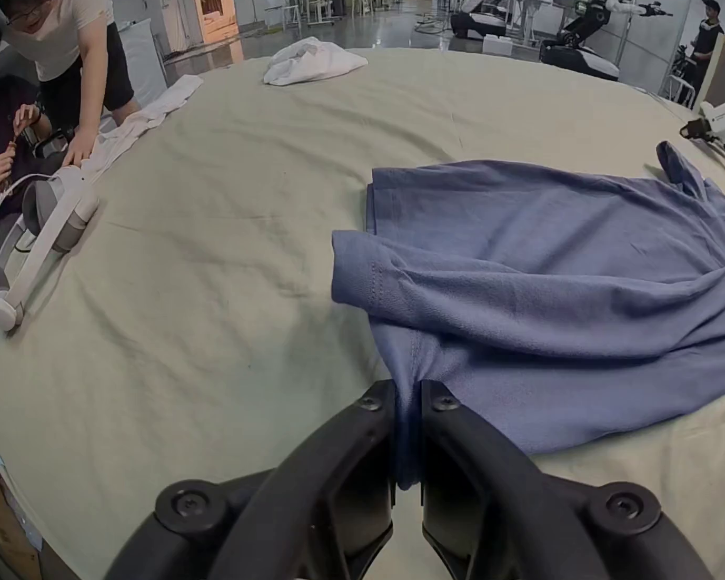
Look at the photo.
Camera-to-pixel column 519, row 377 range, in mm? 154
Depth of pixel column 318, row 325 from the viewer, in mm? 209
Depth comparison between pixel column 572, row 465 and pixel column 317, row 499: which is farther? pixel column 572, row 465
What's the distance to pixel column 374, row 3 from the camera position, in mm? 4032
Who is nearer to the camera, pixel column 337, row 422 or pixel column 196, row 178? pixel column 337, row 422
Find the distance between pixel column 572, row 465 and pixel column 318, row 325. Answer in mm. 192
